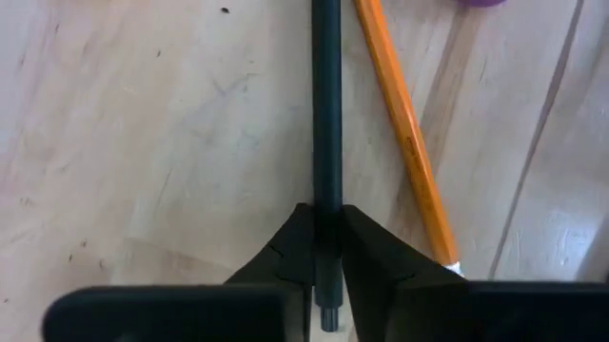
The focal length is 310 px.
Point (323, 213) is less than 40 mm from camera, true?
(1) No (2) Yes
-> (1) No
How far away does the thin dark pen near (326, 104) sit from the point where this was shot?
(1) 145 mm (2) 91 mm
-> (2) 91 mm
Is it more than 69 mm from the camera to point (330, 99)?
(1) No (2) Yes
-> (2) Yes
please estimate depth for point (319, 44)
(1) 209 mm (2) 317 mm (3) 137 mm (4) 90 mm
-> (4) 90 mm
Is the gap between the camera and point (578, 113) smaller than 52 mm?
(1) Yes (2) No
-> (2) No
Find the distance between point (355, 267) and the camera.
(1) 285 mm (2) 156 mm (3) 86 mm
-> (3) 86 mm
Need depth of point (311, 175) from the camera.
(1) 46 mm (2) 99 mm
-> (2) 99 mm
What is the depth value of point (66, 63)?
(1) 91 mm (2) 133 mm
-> (1) 91 mm
